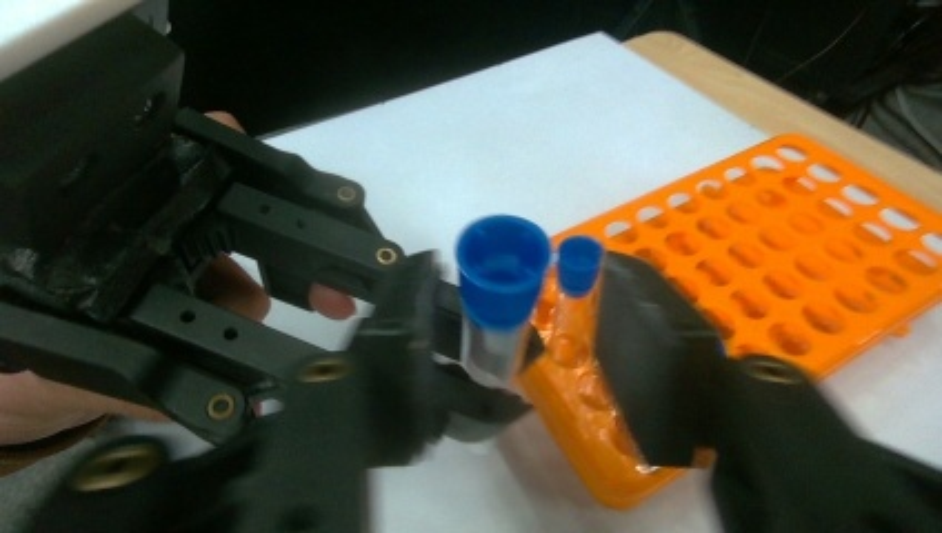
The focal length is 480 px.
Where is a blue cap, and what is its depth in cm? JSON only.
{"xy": [580, 249], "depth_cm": 16.8}
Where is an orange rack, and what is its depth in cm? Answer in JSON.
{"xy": [794, 245], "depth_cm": 25.1}
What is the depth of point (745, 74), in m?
0.482
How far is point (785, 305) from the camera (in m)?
0.227
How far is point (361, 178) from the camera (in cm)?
37.8
